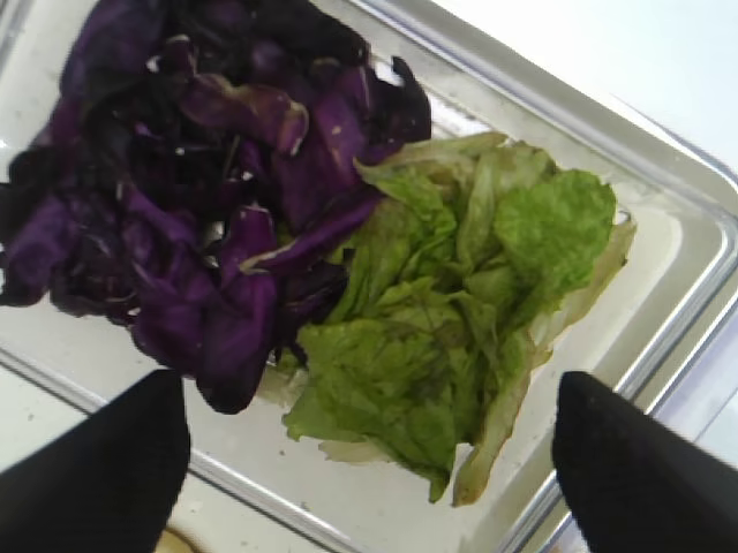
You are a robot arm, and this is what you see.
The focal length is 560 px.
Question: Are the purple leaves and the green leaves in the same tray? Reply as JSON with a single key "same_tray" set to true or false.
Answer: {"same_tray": true}

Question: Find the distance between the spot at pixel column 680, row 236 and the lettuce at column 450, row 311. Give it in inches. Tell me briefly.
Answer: About 3 inches apart.

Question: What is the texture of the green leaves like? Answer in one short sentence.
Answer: The green leaves look wrinkled and limp, with some browned edges.

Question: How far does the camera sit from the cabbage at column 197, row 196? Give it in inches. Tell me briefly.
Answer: I'd estimate 7 inches.

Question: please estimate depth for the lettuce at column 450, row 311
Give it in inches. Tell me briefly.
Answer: Its depth is about 6 inches.

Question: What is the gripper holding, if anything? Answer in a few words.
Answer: Nothing; its fingers are open.

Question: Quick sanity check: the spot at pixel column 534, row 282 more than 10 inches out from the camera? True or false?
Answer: false

